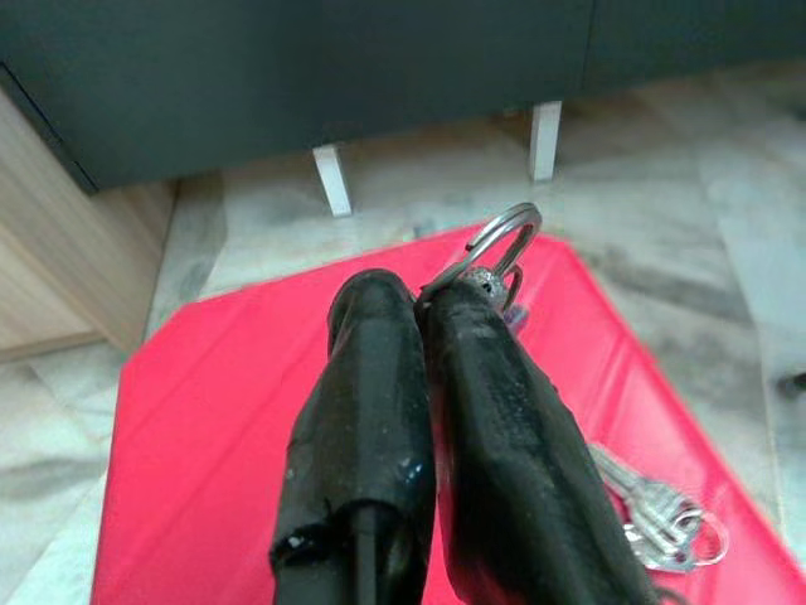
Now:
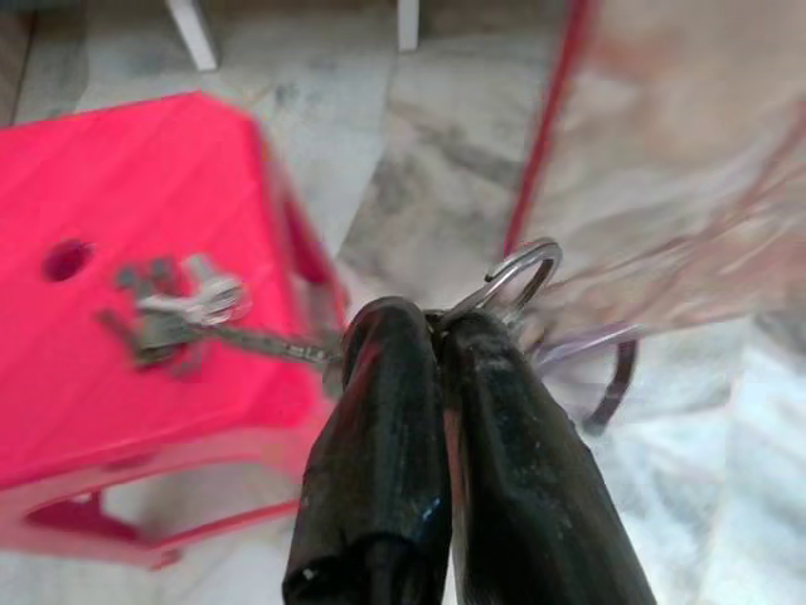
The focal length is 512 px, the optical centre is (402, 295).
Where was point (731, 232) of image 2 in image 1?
out of view
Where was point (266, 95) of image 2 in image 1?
[403, 234]
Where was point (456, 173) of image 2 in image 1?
[627, 298]
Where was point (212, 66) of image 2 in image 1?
[347, 210]
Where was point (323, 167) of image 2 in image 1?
hidden
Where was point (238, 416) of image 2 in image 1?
out of view
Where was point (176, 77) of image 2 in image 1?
[310, 224]
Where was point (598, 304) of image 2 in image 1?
out of view
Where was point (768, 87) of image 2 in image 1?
out of view
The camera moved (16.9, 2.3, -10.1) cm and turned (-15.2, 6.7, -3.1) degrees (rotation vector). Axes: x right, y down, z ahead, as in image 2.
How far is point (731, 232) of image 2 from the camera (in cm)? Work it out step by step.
In image 1: out of view, so can't triangulate
Depth by eye: about 35.4 cm
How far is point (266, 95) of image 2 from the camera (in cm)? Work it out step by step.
In image 1: (403, 234)
Lens distortion: small
Without the rotation = (403, 234) rotated by (15.2, -6.7, 3.1) degrees = (348, 86)
Disparity in x = 348 - 266 = 82 px
Pixels from centre = 348 - 402 = -54 px
Depth = (focal length * move right - pixels from centre * move ahead) / disparity = (512 * 16.9 - (-54) * (-10.1)) / 82 = (8652.8 - 545.4) / 82 = 8107.4 / 82 = 98.9 cm
